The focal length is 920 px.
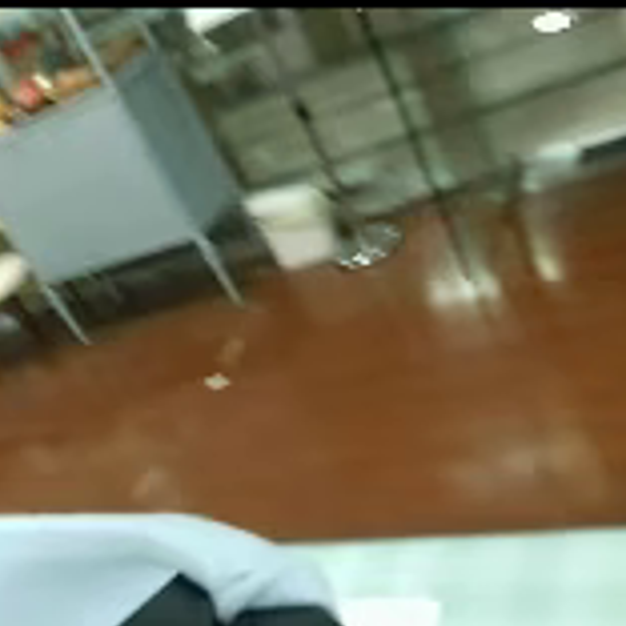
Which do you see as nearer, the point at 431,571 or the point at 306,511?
the point at 431,571

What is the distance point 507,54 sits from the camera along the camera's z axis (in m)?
3.57

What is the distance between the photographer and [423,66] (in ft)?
11.99

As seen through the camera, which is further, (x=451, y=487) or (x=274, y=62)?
(x=274, y=62)

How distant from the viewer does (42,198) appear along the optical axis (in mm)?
3906

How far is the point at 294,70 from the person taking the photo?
3.79 metres

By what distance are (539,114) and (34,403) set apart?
7.792ft

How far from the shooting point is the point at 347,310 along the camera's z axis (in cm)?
340.4

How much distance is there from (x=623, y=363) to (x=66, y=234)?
2.45 metres

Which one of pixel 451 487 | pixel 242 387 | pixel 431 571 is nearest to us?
pixel 431 571

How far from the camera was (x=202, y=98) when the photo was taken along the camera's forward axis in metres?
3.93

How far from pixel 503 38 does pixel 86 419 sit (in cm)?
212.5

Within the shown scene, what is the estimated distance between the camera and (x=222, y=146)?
13.251 ft

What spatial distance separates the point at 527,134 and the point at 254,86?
1094 millimetres

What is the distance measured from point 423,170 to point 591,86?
688mm

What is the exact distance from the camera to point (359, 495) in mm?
2479

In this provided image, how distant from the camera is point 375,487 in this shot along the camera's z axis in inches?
97.74

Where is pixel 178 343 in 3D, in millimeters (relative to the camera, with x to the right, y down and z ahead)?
(-557, 123, 3798)

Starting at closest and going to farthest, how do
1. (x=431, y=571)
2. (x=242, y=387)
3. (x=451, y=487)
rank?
1. (x=431, y=571)
2. (x=451, y=487)
3. (x=242, y=387)

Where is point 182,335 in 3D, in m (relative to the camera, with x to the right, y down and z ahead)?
(-0.546, 0.091, 3.841)

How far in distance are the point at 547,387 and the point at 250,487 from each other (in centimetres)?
89.3

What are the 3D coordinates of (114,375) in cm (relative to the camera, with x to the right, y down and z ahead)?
(-83.6, 25.9, 382.0)

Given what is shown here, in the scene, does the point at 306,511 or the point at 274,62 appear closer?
the point at 306,511
